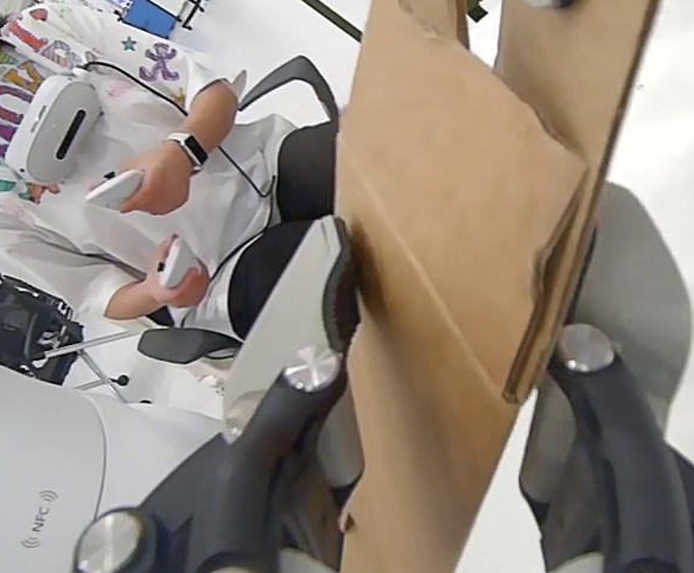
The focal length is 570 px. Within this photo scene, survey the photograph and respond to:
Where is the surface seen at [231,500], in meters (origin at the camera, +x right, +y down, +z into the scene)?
(-0.014, 0.025, 0.075)

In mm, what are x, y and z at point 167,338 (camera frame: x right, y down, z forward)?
(-261, 70, 909)

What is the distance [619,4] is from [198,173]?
2.800ft

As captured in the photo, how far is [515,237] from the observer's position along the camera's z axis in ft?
0.281

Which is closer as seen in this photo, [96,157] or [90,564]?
[90,564]

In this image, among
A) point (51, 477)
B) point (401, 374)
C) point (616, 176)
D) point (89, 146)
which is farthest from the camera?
point (89, 146)

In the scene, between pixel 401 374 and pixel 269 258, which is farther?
pixel 269 258

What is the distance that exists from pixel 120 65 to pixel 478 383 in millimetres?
909

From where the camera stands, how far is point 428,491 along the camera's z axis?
0.411ft

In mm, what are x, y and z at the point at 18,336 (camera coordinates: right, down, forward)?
(-1691, 237, 3303)

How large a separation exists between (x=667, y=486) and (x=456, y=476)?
0.171 feet

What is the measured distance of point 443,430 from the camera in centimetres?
11.4

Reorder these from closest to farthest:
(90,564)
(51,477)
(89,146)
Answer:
(90,564) → (51,477) → (89,146)

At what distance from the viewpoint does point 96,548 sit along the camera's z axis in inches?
3.07

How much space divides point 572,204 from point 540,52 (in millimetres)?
24

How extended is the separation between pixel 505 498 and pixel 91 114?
0.783 m

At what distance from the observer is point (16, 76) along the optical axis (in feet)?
2.747

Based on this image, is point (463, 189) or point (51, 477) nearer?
point (463, 189)

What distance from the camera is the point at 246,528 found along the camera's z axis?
2.81 inches

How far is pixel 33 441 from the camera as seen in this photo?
1.510 feet

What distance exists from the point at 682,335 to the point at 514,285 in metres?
0.032

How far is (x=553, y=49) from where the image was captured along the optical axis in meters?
0.075

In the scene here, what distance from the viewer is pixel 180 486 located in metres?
0.086
